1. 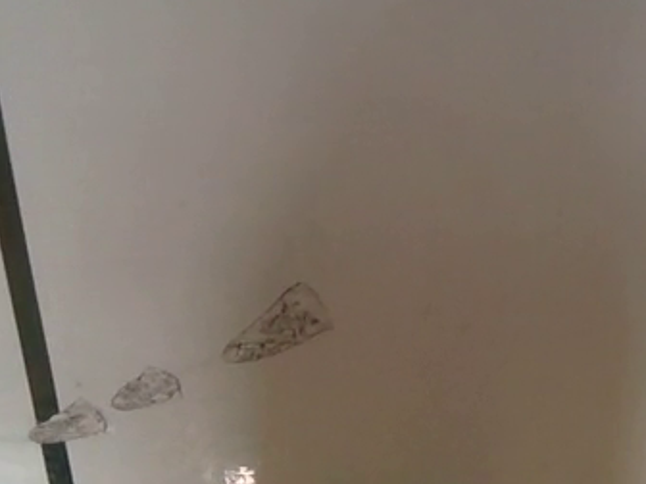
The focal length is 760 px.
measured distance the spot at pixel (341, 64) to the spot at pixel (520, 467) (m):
0.054
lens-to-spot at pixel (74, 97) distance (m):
0.096
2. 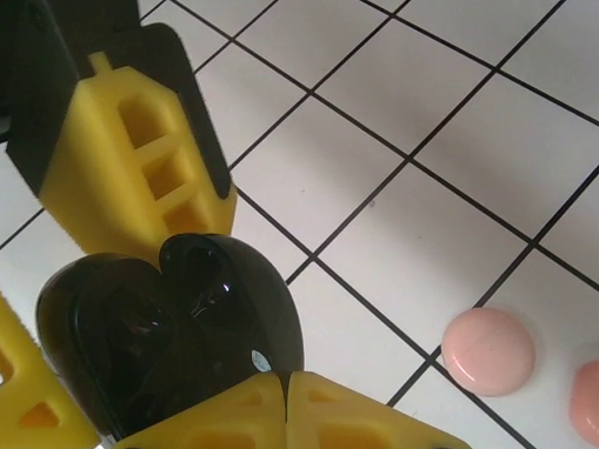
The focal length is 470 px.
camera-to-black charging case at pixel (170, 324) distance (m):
0.088
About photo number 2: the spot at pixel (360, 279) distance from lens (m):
0.310
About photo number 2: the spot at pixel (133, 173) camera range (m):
0.089
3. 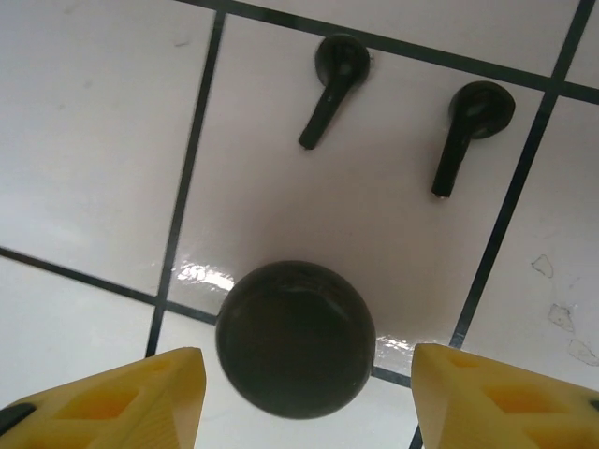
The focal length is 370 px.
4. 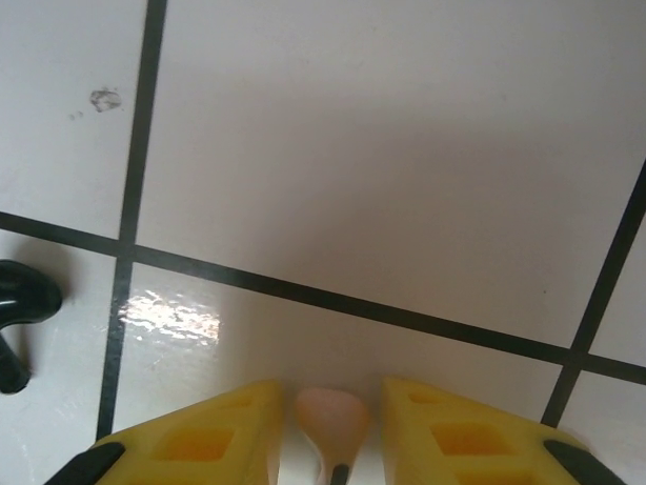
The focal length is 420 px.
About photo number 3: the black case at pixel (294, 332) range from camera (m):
0.107
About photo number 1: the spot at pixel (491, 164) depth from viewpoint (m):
0.087
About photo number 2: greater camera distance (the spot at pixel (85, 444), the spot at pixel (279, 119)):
spot at pixel (279, 119)
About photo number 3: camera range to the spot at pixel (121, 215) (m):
0.127
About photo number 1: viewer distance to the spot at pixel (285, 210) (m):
0.093
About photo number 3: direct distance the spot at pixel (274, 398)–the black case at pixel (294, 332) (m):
0.022
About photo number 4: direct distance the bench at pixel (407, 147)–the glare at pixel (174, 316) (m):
0.062
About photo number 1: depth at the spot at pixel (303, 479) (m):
0.100
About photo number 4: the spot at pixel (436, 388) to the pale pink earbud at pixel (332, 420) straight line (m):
0.024
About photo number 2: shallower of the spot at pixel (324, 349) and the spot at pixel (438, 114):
spot at pixel (324, 349)
